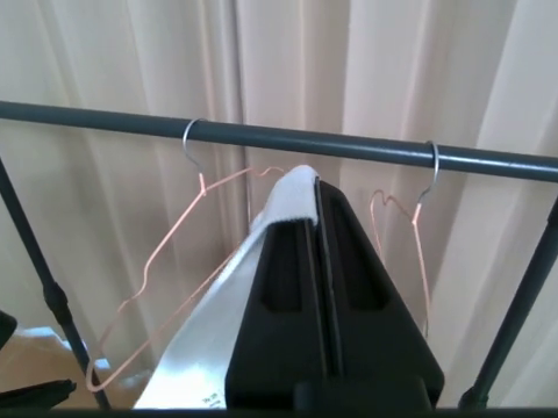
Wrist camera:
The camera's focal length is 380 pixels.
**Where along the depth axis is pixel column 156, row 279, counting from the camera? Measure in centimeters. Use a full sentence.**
The range from the camera to pixel column 156, row 279 is 108.9 cm.

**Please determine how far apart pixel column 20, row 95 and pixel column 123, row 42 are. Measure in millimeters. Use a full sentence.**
The actual distance between pixel column 20, row 95 and pixel column 123, row 42 is close to 331 mm.

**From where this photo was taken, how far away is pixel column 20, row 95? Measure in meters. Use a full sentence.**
In camera coordinates, pixel column 20, row 95 has a depth of 0.870 m.

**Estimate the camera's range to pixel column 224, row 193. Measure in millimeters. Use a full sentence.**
From where the picture was taken, pixel column 224, row 193 is about 829 mm away.

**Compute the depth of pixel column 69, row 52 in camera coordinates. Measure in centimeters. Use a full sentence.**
The camera sees pixel column 69, row 52 at a depth of 77.6 cm.

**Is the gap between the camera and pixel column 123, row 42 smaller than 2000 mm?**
Yes.

